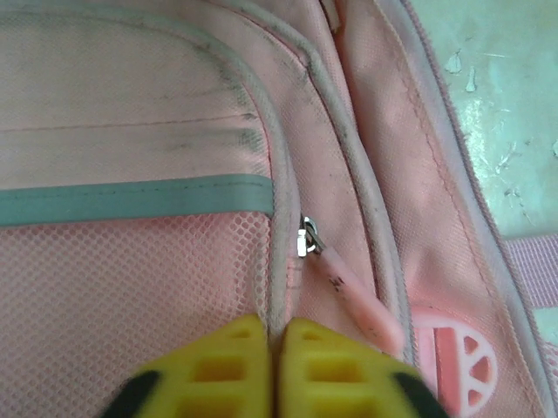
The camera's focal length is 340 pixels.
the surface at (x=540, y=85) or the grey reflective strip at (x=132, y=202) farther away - The surface at (x=540, y=85).
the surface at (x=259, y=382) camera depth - 6.1 cm.
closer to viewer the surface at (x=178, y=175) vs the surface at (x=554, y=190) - The surface at (x=178, y=175).
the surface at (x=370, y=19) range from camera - 10.2 cm.
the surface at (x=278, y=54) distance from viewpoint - 10.5 cm.
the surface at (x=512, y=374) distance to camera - 9.8 cm.
